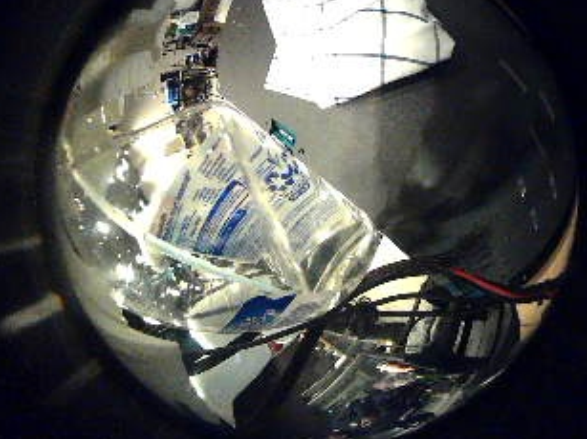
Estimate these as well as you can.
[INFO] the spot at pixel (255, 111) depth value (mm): 316
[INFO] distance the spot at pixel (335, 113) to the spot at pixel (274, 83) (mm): 136
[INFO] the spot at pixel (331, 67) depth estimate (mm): 104
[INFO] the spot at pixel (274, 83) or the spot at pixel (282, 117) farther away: spot at pixel (282, 117)
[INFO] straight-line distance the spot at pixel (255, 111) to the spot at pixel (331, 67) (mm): 283
